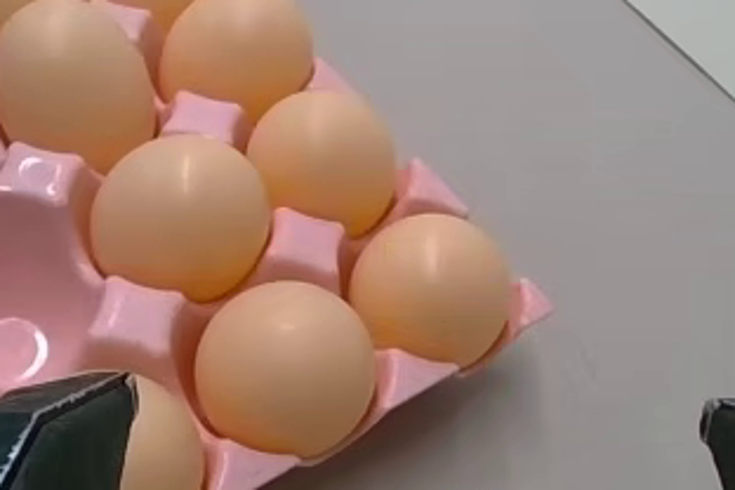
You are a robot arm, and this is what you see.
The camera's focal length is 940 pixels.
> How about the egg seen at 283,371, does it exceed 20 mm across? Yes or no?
yes
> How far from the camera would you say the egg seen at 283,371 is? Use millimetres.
about 193 mm
